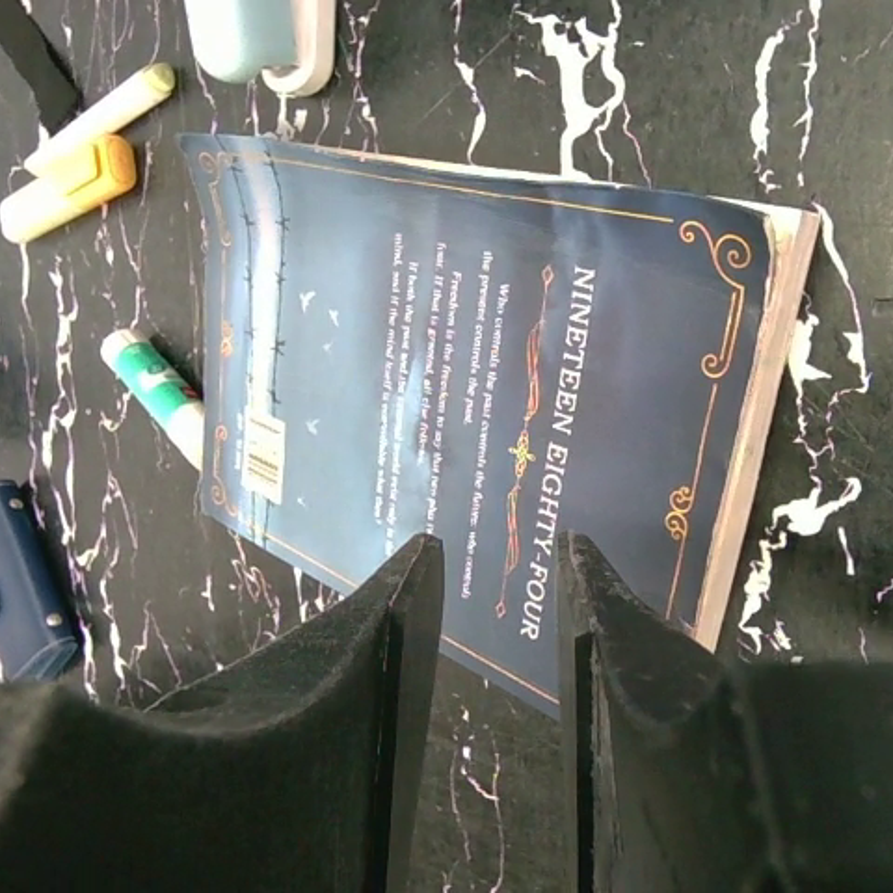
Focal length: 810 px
**Question:** left/right distance from the fingertips to the yellow marker located at (90, 175)
**Answer:** Left 18.2cm.

**Question:** Are the gripper fingertips closer than 20cm to the thick book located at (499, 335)?
**Answer:** Yes.

**Question:** How far in front of the tool tip does the yellow marker located at (90, 175) sit along the tool axis, ignoring sideways offset?
**Answer:** 23.4cm.

